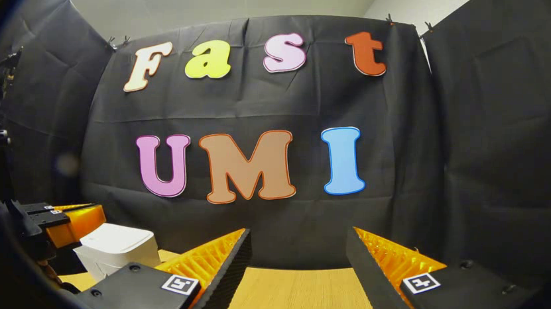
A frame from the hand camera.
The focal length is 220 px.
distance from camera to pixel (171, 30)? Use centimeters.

about 93.7 centimeters

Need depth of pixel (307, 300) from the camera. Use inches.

about 20.2 inches

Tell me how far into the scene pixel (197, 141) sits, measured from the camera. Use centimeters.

about 86.9 centimeters

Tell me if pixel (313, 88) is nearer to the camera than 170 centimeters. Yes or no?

yes

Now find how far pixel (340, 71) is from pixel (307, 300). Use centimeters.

about 97.2 centimeters

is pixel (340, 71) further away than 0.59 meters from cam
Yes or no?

yes

